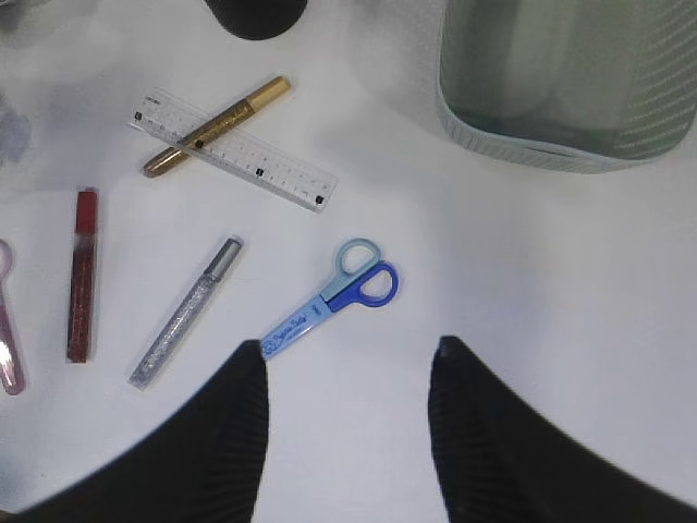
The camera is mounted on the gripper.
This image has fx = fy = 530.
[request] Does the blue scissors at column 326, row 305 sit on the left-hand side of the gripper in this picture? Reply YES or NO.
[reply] YES
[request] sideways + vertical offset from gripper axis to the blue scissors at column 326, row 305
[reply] Left 1.0 cm and down 13.3 cm
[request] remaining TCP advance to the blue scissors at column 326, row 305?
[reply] Around 24.0 cm
